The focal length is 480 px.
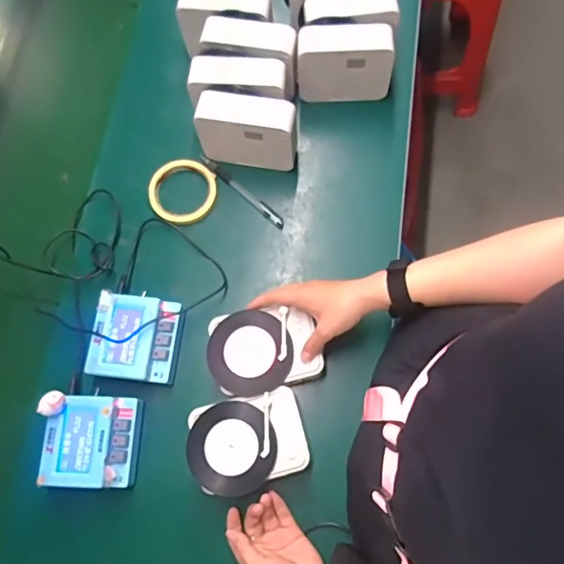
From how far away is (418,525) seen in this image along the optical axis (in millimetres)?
324

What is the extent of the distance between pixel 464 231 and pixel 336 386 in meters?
1.19

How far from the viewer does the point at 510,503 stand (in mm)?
222

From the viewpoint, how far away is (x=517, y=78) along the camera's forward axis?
1657 millimetres

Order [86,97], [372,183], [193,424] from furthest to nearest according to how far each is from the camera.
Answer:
[86,97]
[372,183]
[193,424]

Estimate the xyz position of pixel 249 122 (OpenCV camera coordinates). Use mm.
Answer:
(-40, -197, 604)

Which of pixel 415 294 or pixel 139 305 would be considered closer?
pixel 415 294

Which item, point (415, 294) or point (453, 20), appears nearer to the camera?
point (415, 294)

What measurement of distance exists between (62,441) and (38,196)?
0.45m

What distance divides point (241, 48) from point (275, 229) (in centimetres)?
23.7

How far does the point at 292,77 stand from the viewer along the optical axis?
0.64 meters

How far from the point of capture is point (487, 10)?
4.078ft

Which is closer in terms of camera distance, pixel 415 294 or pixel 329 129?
pixel 415 294

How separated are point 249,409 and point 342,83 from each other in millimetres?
455

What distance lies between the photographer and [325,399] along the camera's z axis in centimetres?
60.2

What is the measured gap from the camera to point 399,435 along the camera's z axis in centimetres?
39.0

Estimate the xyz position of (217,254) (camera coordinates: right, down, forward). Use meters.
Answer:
(-0.087, -0.036, 0.652)

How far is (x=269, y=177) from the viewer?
0.68 m

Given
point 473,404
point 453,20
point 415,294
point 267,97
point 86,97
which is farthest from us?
point 453,20

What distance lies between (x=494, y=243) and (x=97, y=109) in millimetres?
665

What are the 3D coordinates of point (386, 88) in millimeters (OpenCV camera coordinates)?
(147, -273, 683)

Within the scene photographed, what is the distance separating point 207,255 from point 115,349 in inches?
6.68

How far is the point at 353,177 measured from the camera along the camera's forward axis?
70.0 centimetres
